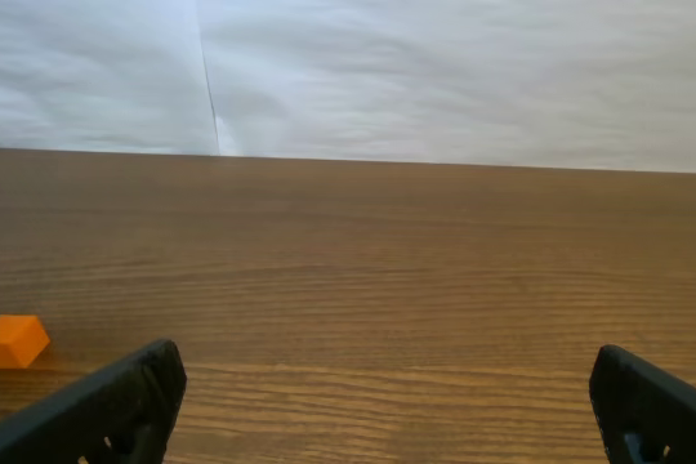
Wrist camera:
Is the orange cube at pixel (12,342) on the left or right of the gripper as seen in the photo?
left
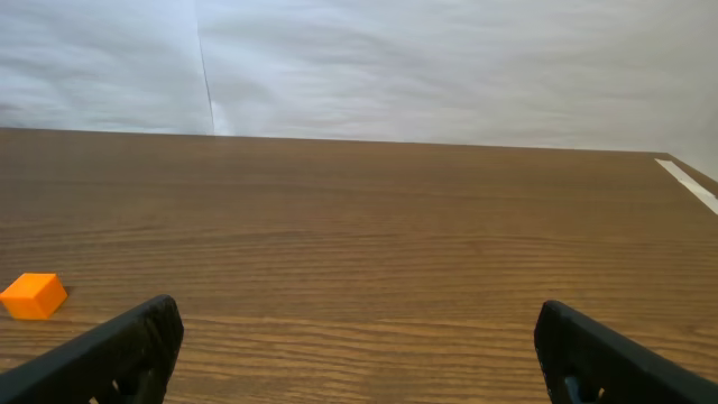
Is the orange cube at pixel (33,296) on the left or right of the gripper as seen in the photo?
left
